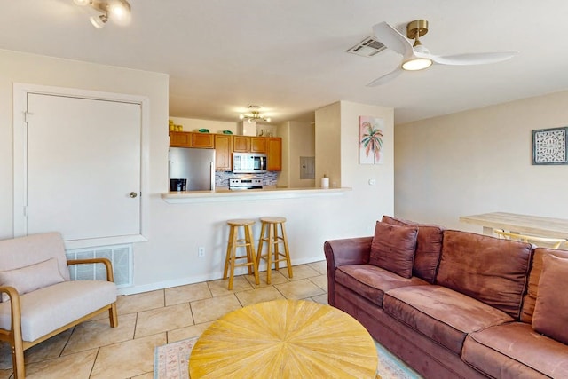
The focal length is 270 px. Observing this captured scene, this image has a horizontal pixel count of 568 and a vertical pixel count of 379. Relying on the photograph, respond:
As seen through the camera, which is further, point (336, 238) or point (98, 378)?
point (336, 238)

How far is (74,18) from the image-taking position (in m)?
1.95

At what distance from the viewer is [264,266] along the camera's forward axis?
3688mm

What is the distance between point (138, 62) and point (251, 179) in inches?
145

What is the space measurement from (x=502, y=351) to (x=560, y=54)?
2902mm

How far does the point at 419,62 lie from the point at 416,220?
15.0 ft

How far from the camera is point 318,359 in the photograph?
1.18 m

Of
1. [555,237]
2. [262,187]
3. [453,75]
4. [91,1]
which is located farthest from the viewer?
[262,187]

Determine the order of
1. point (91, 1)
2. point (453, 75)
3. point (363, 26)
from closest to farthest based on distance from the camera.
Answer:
point (91, 1), point (363, 26), point (453, 75)

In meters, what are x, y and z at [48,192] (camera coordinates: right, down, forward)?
(-2.29, 0.03, 2.59)

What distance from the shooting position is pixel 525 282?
1.62m

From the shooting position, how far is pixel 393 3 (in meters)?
1.76

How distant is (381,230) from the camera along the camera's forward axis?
2.50 meters

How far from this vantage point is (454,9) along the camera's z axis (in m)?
1.83

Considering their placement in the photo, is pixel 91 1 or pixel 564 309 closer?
pixel 564 309

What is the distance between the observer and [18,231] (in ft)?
8.17

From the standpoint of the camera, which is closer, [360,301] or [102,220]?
[360,301]

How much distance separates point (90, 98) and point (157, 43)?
1.02 m

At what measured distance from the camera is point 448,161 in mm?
5055

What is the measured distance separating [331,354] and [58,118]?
124 inches

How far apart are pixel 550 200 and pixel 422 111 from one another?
2.28 meters

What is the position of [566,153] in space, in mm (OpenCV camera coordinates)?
(3776, -486, 3564)

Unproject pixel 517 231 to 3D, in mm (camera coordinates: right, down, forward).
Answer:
(2331, 416, 2660)
